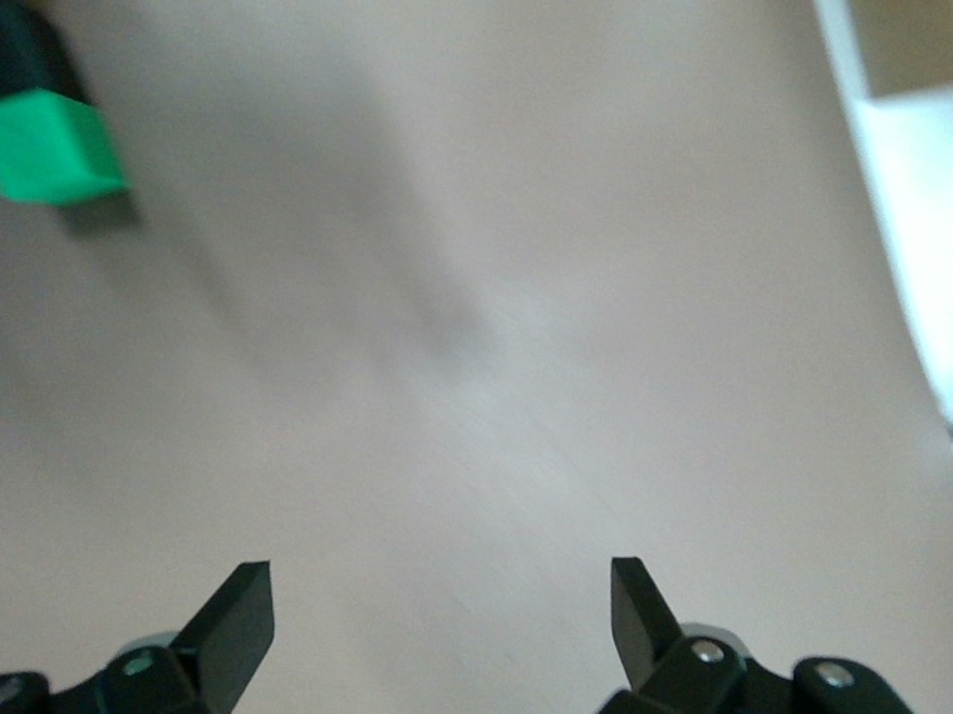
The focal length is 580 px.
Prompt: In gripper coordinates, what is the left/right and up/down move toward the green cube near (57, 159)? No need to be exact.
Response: Left 16 cm and up 13 cm.

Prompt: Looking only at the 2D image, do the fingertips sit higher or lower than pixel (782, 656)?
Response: Higher.

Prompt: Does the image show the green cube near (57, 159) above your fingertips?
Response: Yes.

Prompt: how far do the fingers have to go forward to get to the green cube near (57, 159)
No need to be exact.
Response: Approximately 9 cm.

